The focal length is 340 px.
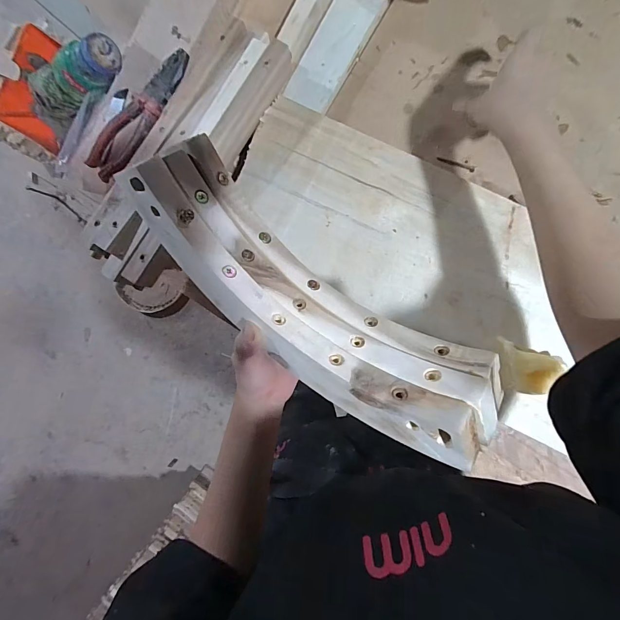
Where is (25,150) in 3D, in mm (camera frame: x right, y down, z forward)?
(-846, -473, 1015)

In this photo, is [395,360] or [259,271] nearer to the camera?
[395,360]

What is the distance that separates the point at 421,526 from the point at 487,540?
0.044 metres

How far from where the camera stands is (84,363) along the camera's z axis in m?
1.474

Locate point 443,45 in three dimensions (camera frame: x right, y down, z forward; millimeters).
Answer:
(164, -325, 421)

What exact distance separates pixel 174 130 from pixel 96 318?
132.8cm

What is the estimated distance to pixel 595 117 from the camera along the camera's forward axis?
404 mm

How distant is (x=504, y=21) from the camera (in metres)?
0.410

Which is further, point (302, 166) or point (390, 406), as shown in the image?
point (302, 166)

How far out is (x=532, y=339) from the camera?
0.394 meters

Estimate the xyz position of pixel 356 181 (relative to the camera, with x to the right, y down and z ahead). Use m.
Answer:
(0.057, -0.156, 0.417)

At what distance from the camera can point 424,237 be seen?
406mm

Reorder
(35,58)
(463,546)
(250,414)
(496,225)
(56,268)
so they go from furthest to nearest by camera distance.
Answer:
(56,268) > (35,58) > (496,225) > (250,414) > (463,546)

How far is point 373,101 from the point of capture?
0.433 metres

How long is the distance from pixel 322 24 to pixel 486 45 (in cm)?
20.0

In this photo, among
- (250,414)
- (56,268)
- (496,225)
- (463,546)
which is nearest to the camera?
(463,546)

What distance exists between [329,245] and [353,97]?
0.196 metres

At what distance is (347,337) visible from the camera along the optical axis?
24.2 cm

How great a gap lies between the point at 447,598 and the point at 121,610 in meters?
0.248

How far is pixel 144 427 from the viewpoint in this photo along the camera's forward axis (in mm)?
1418

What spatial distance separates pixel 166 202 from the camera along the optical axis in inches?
8.81

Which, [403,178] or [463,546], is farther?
[403,178]

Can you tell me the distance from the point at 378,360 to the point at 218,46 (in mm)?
420
